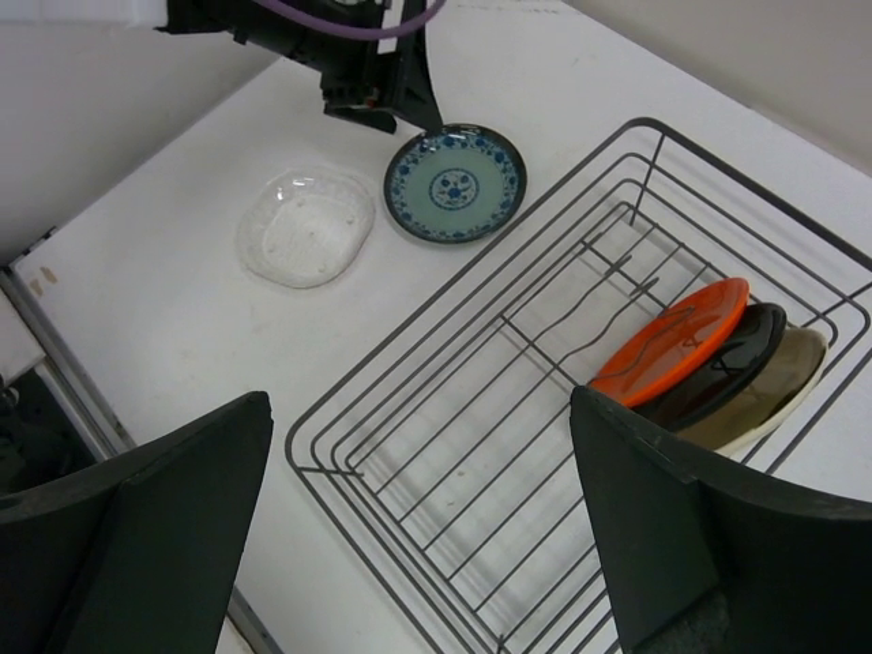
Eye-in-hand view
is the black plate seen at (730, 368) left of my fingertips? True or false?

False.

left or right: which way does the dish rack seen at (433, 455) go to reach the orange plate seen at (679, 339)?

Right.

quick one: in the image, would the orange plate seen at (679, 339) go down or up to get to the dish rack seen at (433, 455)?

Down.

